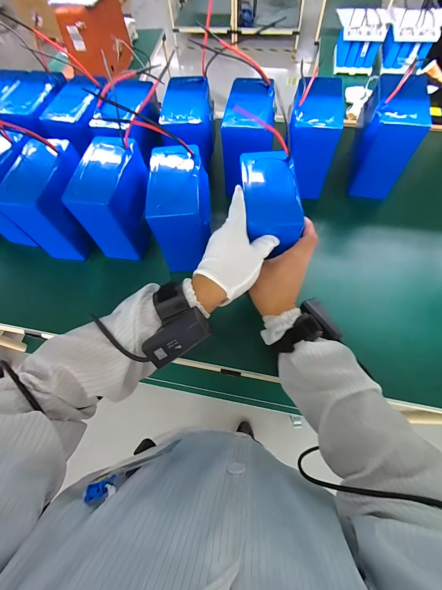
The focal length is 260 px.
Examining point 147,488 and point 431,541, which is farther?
point 147,488

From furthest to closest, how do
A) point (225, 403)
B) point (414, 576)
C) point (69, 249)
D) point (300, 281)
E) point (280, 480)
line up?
point (225, 403) → point (69, 249) → point (300, 281) → point (280, 480) → point (414, 576)

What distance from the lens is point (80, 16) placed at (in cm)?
107.4

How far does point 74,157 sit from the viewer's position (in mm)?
429

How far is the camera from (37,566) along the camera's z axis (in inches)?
6.72

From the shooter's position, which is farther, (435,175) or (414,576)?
(435,175)

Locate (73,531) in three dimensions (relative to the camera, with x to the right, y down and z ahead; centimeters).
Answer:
(-11.0, 17.7, 19.7)

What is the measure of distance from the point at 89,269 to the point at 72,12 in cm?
125.7

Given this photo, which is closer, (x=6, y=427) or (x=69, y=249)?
(x=6, y=427)

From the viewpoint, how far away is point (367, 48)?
46.76 inches

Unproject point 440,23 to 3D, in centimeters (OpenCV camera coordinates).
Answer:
(92.9, -114.4, 111.2)

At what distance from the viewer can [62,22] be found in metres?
1.070

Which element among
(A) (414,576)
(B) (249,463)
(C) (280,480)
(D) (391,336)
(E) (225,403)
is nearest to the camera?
(A) (414,576)

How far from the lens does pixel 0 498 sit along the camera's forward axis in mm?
184

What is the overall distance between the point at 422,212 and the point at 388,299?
17.4 cm

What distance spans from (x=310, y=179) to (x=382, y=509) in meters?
0.476

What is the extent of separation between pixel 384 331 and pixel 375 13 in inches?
60.38

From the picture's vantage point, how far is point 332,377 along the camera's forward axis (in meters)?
0.316

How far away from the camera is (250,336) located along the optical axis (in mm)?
385

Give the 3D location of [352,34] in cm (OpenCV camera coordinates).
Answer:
(58.2, -115.5, 116.6)

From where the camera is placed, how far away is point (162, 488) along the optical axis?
0.257 m

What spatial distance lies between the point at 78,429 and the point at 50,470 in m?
0.064

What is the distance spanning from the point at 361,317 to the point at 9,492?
0.601m
